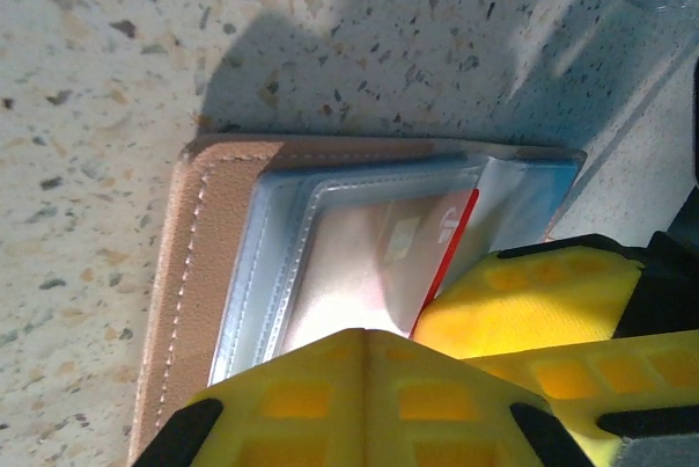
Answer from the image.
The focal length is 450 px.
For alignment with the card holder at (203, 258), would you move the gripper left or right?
left
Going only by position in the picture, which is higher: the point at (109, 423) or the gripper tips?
the gripper tips
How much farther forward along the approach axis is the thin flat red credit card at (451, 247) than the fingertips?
roughly 3.5 cm
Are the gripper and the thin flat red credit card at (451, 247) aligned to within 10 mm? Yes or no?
no
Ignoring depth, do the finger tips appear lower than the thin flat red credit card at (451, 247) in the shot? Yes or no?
yes
